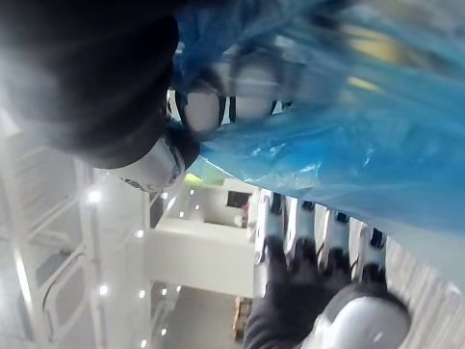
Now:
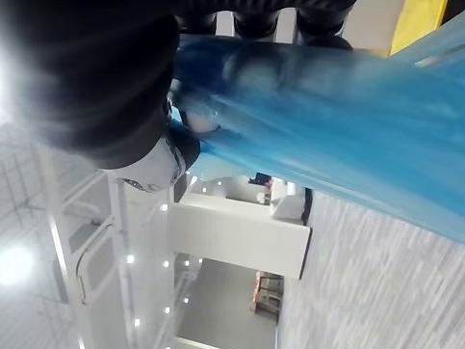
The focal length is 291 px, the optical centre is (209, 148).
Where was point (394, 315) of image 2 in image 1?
hidden
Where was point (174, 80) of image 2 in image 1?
hidden
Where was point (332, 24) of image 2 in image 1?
moved
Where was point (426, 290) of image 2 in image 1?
hidden
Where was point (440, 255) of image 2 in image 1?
[405, 273]
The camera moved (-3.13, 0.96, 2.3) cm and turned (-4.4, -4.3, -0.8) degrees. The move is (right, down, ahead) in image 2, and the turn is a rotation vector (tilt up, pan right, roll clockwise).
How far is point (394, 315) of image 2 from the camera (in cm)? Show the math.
Same point in image 1: hidden, so can't triangulate
Estimated depth ≈ 167.7 cm
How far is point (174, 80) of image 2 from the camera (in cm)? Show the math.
Same point in image 1: hidden, so can't triangulate
Estimated depth ≈ 10.0 cm
